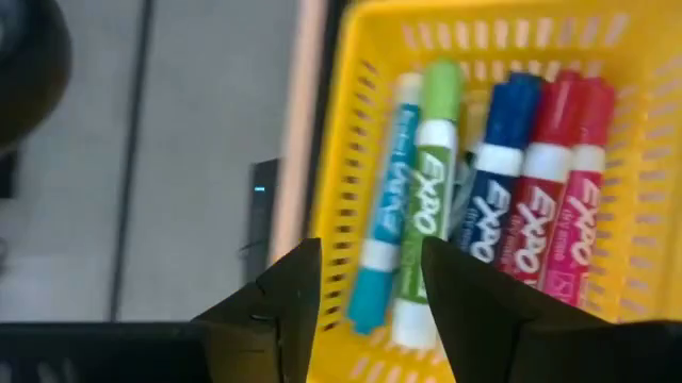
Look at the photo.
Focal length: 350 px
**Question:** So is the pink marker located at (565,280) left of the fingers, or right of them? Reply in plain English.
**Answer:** To bring the tool in line with the pink marker located at (565,280), nudge it right.

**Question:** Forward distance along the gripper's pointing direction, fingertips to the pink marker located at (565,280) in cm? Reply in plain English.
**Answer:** The gripper's remaining advance to be level with the pink marker located at (565,280) is 0.9 cm.

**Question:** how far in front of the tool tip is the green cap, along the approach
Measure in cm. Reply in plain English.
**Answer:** The remaining forward travel before the fingers are even with the green cap is 5.6 cm.

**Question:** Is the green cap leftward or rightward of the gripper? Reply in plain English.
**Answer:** Relative to my fingers, the green cap is on my right.

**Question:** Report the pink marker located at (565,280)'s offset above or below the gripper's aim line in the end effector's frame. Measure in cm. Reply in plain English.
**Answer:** On the wrist cam picture, the pink marker located at (565,280) is away from where the fingers aim, vertically, by 1.6 cm down.

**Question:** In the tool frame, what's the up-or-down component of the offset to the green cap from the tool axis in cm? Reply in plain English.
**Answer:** According to the wrist camera, the green cap sits relative to the claw's center line at 4.5 cm up.

